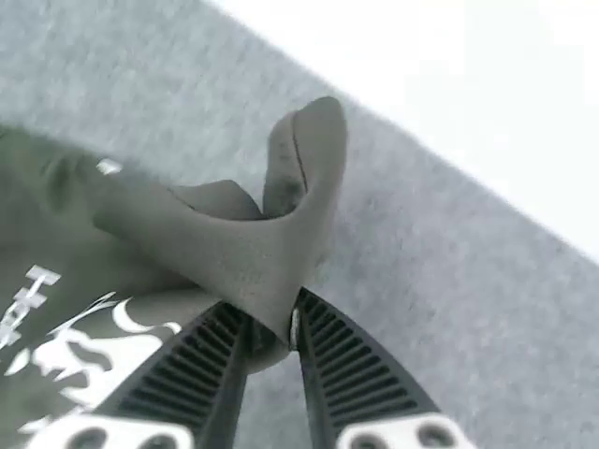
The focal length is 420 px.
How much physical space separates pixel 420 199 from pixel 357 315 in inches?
4.97

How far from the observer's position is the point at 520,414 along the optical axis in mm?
375

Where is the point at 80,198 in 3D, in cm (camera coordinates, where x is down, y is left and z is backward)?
(-1.6, 14.0, -25.8)

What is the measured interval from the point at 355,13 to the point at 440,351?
12.29 inches

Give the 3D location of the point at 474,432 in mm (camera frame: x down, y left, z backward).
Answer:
(174, -138, -354)

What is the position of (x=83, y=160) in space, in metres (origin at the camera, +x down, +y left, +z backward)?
(-0.042, 0.147, -0.276)

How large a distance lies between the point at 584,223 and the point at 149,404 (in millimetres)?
501

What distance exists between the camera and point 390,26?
0.401m

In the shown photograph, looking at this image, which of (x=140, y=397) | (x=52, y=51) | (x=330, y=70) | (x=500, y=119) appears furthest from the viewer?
(x=500, y=119)

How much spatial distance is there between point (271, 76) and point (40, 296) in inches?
9.39

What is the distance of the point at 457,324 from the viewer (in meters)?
0.370

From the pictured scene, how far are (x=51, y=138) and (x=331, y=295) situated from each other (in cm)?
22.5

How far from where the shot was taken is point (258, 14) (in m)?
0.369

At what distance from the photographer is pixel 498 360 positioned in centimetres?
37.8

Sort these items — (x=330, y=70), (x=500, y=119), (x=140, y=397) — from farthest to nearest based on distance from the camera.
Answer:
(x=500, y=119), (x=330, y=70), (x=140, y=397)

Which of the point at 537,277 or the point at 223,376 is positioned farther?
the point at 537,277

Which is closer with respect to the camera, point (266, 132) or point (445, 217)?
point (266, 132)

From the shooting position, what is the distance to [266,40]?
36.6 cm

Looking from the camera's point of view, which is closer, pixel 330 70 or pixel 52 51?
pixel 52 51

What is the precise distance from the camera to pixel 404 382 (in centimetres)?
8.9

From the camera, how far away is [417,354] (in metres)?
0.348

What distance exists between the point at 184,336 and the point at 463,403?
0.323 metres

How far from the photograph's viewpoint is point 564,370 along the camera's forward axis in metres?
0.405
